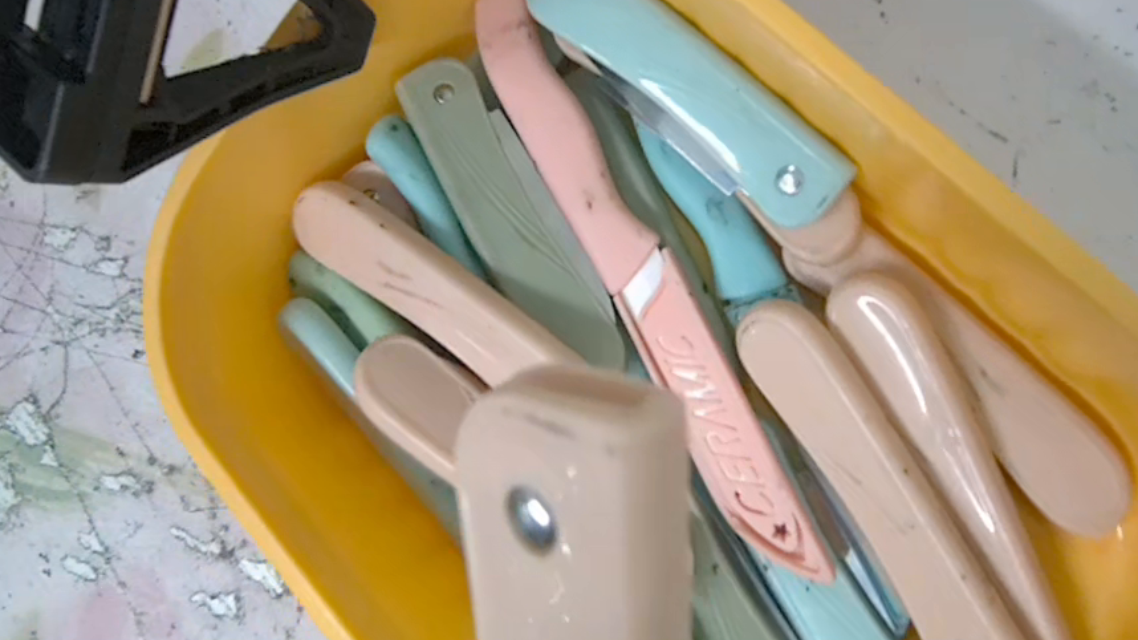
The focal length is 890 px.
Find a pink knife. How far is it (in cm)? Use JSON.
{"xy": [643, 274], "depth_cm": 23.5}
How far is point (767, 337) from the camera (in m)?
0.224
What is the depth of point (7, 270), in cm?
32.5
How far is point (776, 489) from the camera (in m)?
0.223
